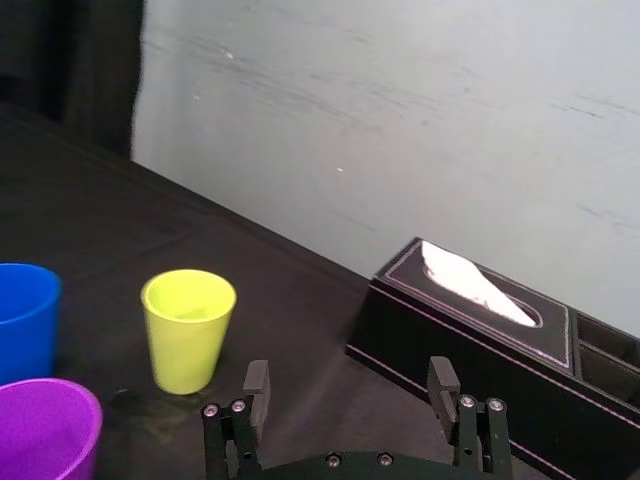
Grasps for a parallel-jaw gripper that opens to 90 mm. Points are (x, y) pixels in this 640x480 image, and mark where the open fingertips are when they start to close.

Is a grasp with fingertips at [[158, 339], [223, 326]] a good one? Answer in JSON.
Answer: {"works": false, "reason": "too_narrow"}

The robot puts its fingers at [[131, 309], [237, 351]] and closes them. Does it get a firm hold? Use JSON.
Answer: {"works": true}

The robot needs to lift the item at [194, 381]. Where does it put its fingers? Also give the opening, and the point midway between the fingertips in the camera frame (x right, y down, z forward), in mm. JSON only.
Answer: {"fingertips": [[127, 322], [243, 327]], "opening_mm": 84, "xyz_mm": [-103, 60, 298]}

